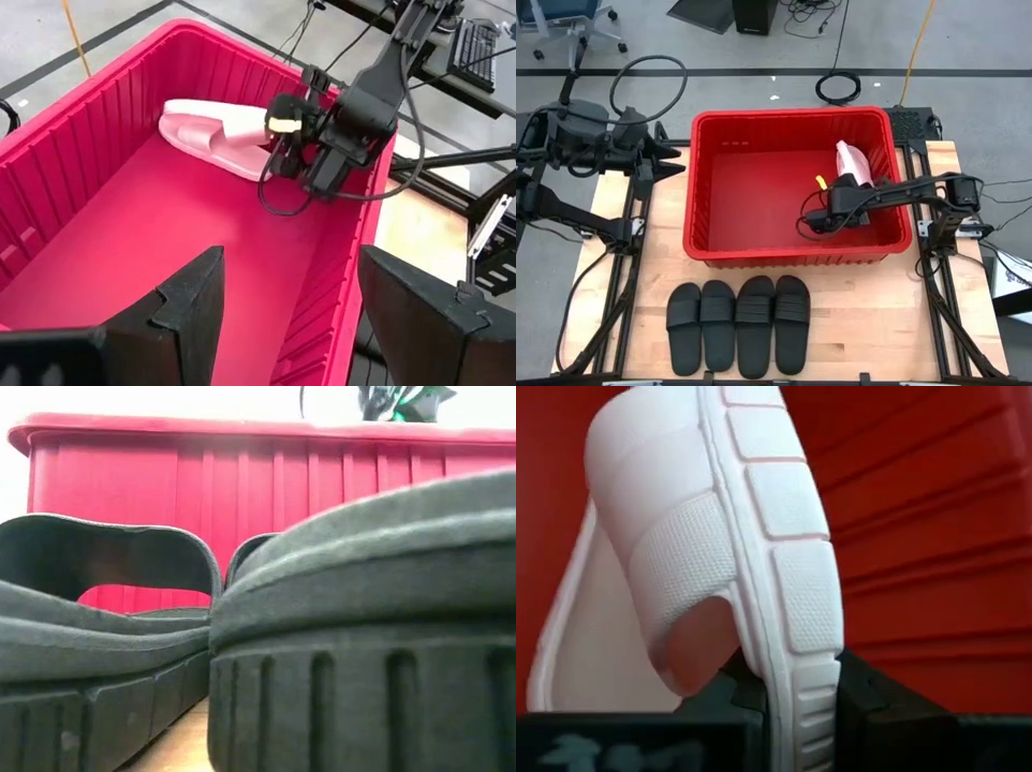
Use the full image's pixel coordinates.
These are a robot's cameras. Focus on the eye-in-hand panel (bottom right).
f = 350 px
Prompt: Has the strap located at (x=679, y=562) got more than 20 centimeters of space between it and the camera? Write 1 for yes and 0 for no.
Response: 0

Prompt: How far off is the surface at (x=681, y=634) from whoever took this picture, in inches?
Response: The depth is 3.5 inches.

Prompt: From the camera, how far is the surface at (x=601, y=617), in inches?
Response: Approximately 6.3 inches.

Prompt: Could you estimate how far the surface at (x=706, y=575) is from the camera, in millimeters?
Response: It's roughly 78 millimeters from the lens.

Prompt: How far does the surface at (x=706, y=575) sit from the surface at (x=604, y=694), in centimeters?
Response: Close to 11.1 centimeters.

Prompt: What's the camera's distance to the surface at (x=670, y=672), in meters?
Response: About 0.101 meters.

